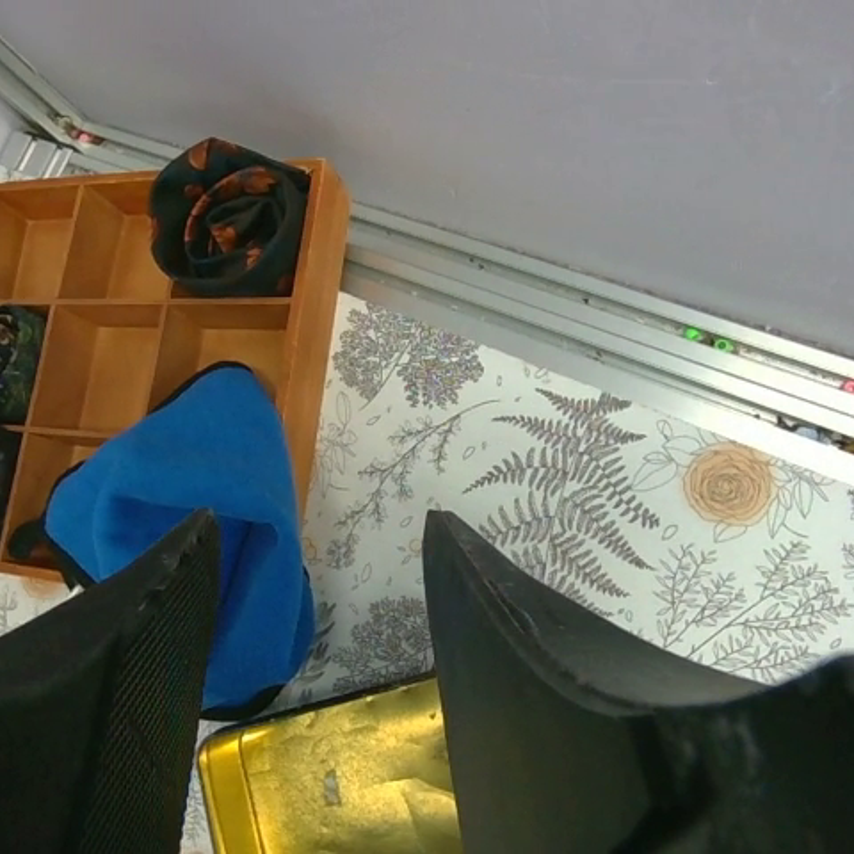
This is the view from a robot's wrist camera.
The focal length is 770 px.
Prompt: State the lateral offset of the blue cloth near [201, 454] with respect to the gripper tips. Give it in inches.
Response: Left: 2.3 in

